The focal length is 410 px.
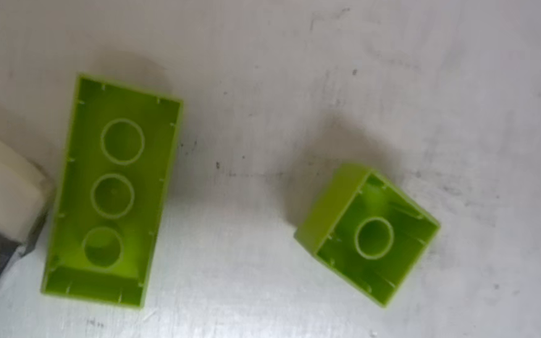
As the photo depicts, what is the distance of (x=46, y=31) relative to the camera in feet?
0.391

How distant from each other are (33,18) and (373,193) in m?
0.116

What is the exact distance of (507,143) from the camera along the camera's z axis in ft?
0.550

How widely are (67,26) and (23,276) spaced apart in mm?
77

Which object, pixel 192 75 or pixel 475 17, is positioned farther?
pixel 475 17

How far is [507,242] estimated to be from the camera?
17.4cm

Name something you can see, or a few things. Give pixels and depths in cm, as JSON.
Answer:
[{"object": "square brick", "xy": [368, 236], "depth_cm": 13.7}]

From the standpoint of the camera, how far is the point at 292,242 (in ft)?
0.492

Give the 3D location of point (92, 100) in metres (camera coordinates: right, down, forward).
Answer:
(-0.052, -0.019, 0.116)

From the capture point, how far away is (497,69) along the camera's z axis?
6.37 inches

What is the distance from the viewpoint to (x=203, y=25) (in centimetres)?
13.2

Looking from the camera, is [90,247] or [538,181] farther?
[538,181]

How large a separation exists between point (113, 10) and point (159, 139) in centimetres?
4.0

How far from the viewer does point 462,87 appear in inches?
6.26

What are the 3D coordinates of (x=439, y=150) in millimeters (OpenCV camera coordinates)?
(60, -6, 160)

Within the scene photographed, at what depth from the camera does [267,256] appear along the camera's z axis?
14.8cm

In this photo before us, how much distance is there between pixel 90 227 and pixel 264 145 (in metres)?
0.062
